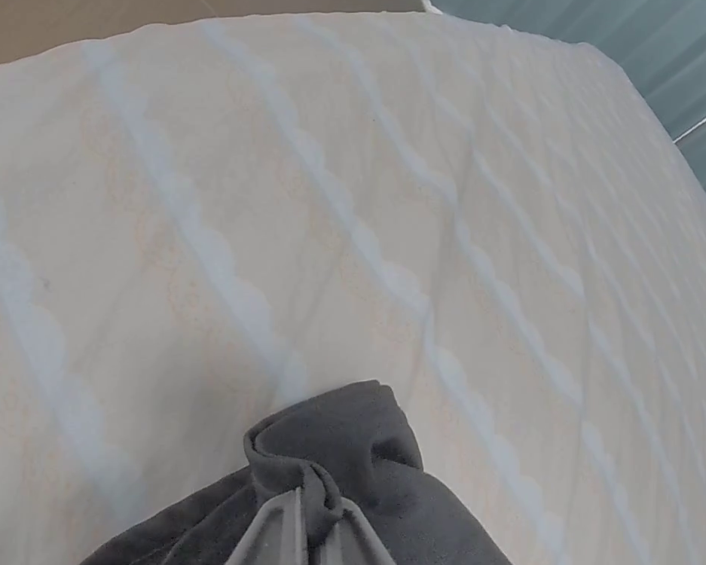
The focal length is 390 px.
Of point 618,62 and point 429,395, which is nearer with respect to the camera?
point 429,395

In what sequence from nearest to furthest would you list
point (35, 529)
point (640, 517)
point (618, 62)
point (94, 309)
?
point (35, 529)
point (94, 309)
point (640, 517)
point (618, 62)

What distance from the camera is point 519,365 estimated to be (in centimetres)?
21.9

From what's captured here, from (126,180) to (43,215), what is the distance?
0.037 metres

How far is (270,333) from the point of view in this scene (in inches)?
6.11

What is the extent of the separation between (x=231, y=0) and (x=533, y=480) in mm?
1255

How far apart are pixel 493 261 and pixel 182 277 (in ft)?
0.610

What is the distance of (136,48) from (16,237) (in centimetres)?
12.6

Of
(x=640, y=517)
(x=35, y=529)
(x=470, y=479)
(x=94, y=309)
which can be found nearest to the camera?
(x=35, y=529)

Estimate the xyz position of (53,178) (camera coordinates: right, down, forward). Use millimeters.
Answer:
(-120, -44, 129)

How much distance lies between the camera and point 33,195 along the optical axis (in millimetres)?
122

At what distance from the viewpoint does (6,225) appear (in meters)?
0.113

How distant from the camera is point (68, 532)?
9.0cm

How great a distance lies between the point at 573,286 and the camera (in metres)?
0.281

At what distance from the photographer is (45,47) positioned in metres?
0.615

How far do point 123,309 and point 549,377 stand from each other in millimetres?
234

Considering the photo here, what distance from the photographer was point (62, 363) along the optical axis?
110 mm

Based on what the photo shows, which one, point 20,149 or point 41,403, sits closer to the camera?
point 41,403

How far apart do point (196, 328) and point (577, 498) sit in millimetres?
237

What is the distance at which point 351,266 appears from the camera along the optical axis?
18.9 cm

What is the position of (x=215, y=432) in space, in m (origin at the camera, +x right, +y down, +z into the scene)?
(-0.049, 0.054, 0.129)

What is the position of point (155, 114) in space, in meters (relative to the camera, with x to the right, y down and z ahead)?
(-0.092, -0.081, 0.163)

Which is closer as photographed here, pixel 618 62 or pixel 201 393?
pixel 201 393
